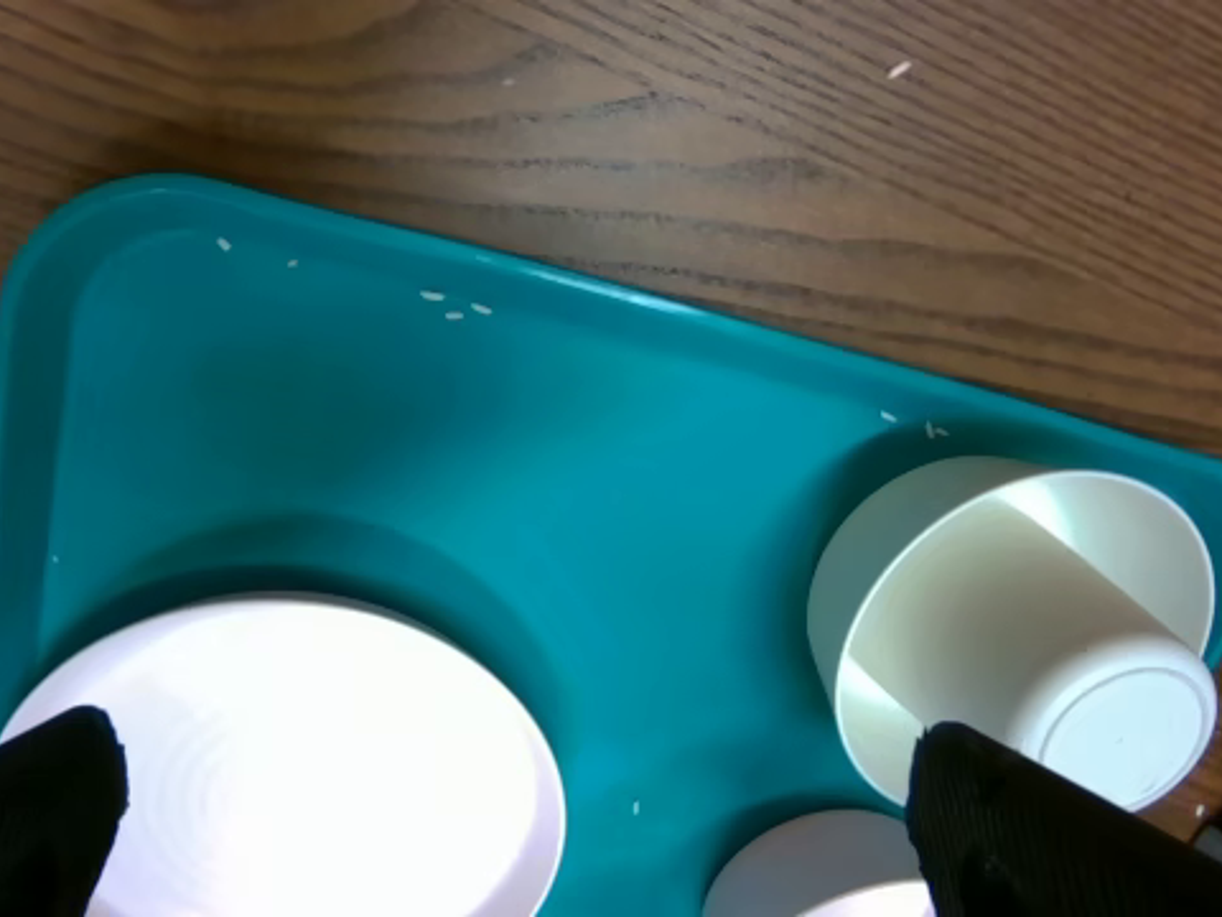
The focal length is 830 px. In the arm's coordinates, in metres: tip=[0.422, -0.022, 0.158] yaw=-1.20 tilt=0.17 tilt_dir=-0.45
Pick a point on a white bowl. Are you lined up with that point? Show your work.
White bowl: pixel (344, 778)
Spot straight below the gripper: (449, 393)
Error right in the image ~ -0.039 m
Error up in the image ~ -0.136 m
Image right, in the arm's axes = (cos(yaw), sin(yaw)) = (cos(-1.20), sin(-1.20)) = (0.362, -0.932)
Image up, in the arm's axes = (-sin(yaw), cos(yaw)) = (0.932, 0.362)
Move = error right * image right + error up * image up = -0.039 * (0.362, -0.932) + (-0.136) * (0.932, 0.362) = (-0.141, -0.013) m
Target = tip + move = (0.422, -0.022) + (-0.141, -0.013) = (0.281, -0.035) m
Length of the move = sqrt((-0.141)**2 + (-0.013)**2) = 0.142 m
Lined up (within 0.02 m)? 0.142 >= 0.02, so no
